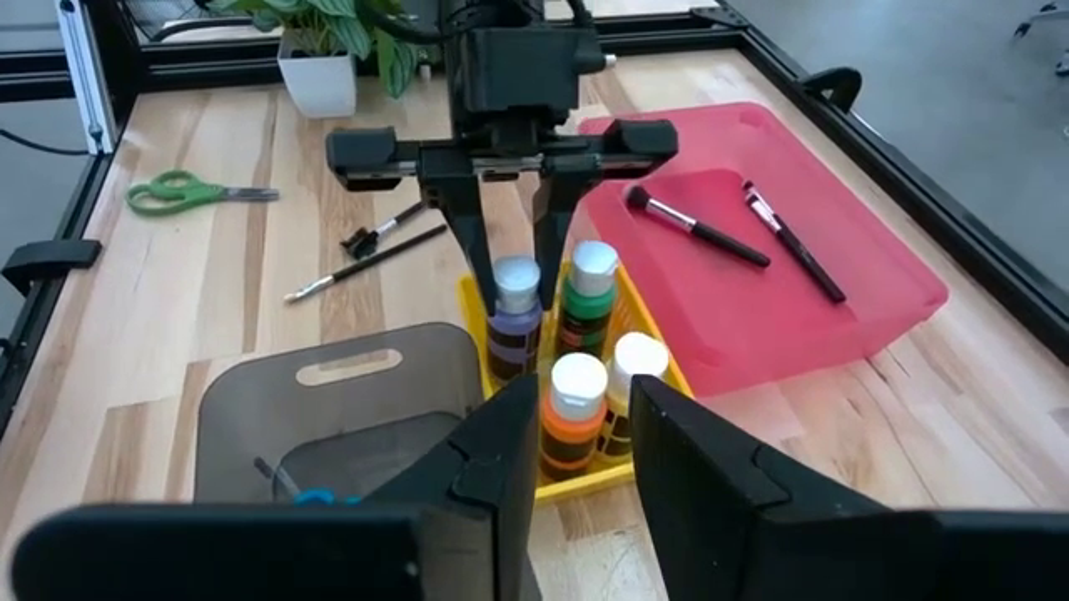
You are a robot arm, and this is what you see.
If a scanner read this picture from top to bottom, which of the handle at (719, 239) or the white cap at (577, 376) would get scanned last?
the white cap
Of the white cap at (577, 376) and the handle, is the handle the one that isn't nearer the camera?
yes
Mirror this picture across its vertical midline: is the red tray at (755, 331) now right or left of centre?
left
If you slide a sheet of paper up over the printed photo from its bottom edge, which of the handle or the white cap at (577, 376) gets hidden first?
the white cap
